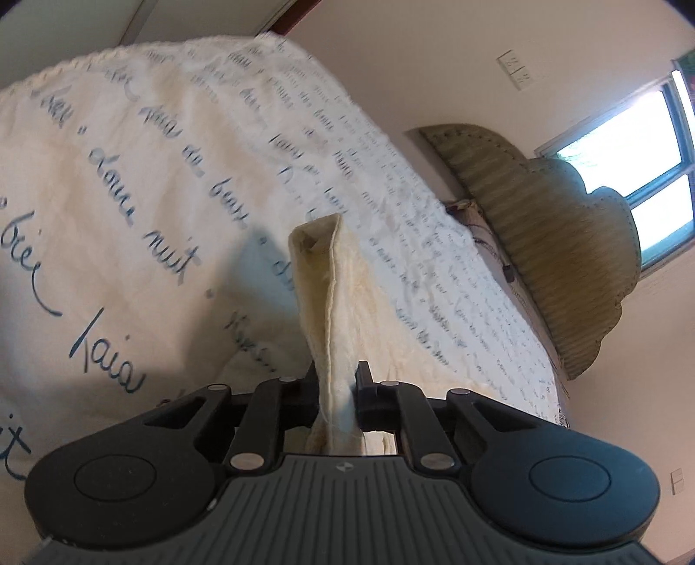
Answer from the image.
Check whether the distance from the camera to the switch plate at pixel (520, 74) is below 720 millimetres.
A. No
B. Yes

A.

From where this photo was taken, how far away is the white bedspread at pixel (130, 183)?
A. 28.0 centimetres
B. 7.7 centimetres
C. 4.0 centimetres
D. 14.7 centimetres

D.

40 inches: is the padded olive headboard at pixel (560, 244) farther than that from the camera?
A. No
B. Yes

B.

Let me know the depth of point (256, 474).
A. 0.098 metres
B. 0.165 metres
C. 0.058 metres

C.

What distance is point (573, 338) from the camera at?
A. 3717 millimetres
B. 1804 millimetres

B.

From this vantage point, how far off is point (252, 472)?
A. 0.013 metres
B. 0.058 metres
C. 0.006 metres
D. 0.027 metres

B.

